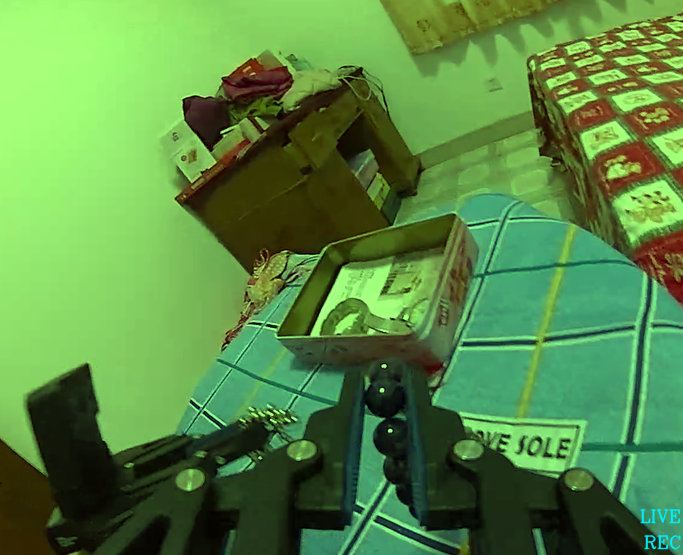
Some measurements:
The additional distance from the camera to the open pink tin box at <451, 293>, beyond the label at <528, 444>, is 119 millimeters.
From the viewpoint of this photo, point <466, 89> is 1881 millimeters away.
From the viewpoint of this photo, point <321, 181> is 1345 millimeters away.
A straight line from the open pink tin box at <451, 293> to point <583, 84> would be 624 millimeters long.
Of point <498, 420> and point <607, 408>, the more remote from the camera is point <498, 420>.
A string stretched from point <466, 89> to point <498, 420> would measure 2161 millimeters.
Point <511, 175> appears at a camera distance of 1631 millimeters.
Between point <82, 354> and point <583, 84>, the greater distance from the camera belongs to point <82, 354>.
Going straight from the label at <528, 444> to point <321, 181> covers 1264 millimeters.
